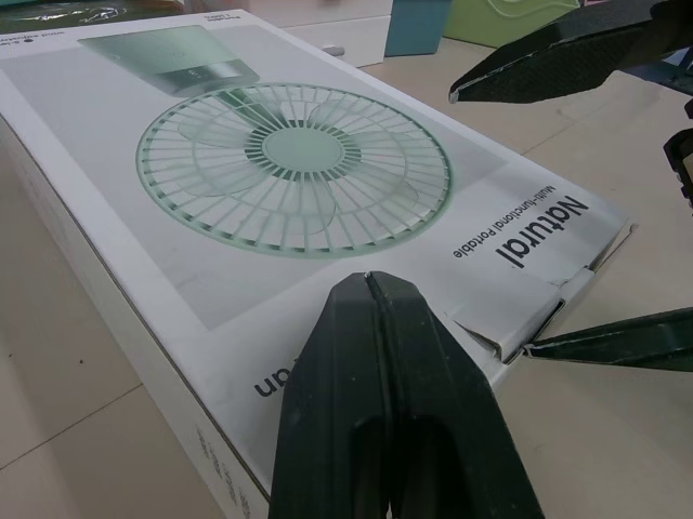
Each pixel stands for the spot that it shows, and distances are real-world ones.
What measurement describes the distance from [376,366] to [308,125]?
12.5 cm

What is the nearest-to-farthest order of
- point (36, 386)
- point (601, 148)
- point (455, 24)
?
1. point (36, 386)
2. point (601, 148)
3. point (455, 24)

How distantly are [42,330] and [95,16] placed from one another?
0.229m

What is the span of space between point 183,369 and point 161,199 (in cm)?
5.8

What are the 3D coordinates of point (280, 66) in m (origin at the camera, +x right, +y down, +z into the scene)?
(-0.033, -0.093, 0.206)

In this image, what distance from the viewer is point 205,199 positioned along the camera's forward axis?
129 millimetres

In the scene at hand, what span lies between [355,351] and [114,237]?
8.1 centimetres

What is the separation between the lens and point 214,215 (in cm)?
12.5

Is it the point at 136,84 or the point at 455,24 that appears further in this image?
the point at 455,24

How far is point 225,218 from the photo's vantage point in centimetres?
12.4

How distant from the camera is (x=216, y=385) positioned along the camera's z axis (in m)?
0.089

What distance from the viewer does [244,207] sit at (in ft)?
0.423

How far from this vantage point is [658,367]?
10.5 cm

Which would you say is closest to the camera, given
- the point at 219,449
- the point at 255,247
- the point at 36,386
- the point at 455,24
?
the point at 219,449

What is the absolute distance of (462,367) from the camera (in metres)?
0.067

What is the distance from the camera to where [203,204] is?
127mm

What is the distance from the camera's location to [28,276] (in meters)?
0.205

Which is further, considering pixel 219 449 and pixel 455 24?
pixel 455 24

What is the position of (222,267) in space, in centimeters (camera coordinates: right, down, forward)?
(-3.3, 0.2, 11.1)

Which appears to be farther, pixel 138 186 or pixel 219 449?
pixel 138 186

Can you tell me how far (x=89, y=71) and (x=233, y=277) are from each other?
0.133 meters

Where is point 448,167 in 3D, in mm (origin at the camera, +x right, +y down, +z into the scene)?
(38, -35, 162)
